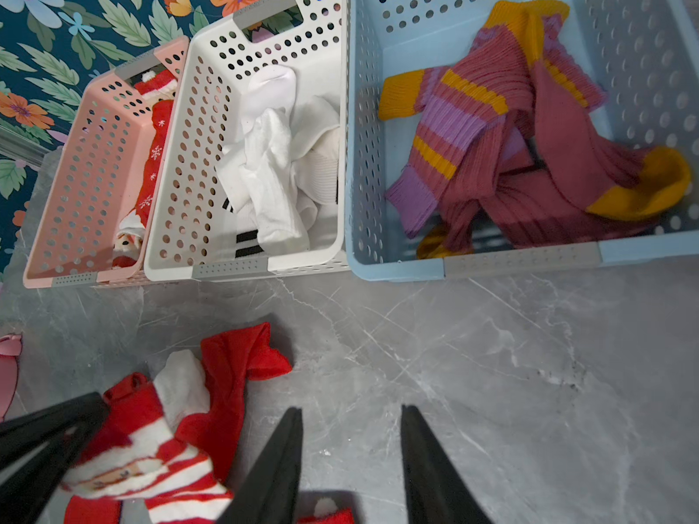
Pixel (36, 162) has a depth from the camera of 62 cm.
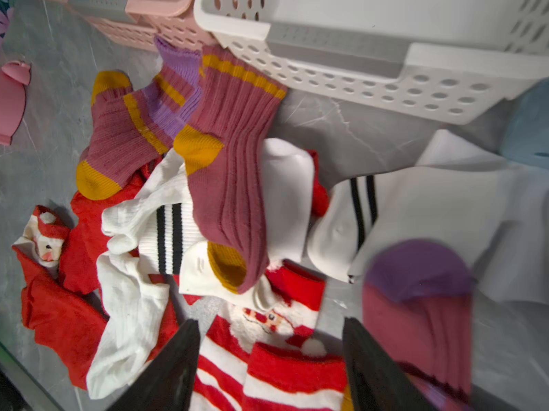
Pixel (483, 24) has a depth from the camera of 18 cm.
